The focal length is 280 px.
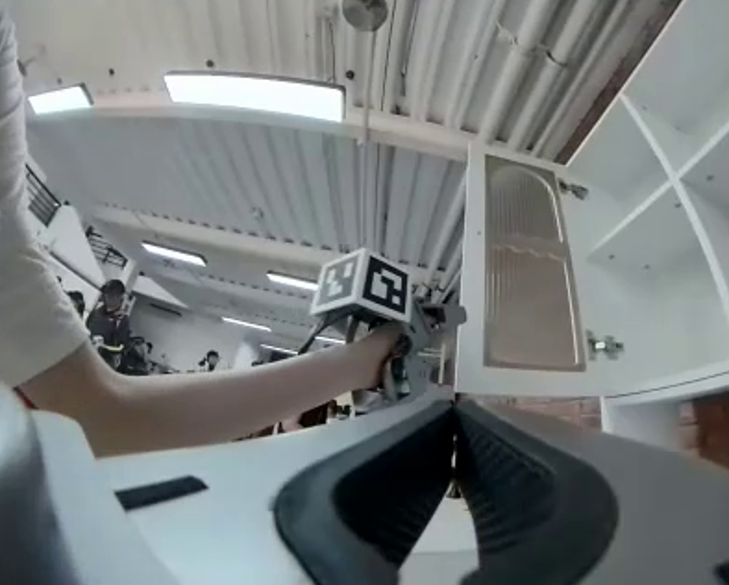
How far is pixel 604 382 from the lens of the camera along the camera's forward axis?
390 mm

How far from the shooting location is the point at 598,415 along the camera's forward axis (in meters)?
0.69

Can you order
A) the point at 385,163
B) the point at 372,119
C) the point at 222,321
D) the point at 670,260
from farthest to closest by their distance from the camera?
the point at 222,321
the point at 385,163
the point at 372,119
the point at 670,260

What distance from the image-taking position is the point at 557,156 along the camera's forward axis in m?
1.17

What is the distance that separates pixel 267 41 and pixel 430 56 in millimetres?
1039

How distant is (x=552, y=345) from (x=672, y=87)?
67.3 centimetres

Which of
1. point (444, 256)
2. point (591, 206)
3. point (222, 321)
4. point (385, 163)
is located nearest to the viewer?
point (591, 206)

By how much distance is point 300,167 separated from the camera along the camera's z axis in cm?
239.9

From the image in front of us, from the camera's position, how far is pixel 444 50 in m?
1.20

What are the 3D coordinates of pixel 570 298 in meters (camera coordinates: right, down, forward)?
(0.411, 0.020, 0.465)

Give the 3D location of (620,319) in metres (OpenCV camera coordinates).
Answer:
(0.532, 0.070, 0.433)

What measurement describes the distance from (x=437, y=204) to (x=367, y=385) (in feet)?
7.60

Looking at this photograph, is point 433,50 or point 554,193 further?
point 433,50

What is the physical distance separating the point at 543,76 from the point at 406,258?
2.56 metres

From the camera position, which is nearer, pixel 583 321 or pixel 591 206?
pixel 583 321

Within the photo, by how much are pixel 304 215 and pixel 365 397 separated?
9.701 feet

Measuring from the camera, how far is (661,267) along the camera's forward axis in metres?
0.43

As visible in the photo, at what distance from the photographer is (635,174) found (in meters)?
0.51

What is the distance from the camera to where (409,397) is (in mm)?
294

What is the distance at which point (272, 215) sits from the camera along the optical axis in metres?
3.19

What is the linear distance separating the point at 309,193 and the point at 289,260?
115.5cm

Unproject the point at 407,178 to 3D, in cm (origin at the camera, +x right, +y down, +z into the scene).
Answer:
(32.3, -93.0, 217.2)

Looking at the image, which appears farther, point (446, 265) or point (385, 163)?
point (446, 265)
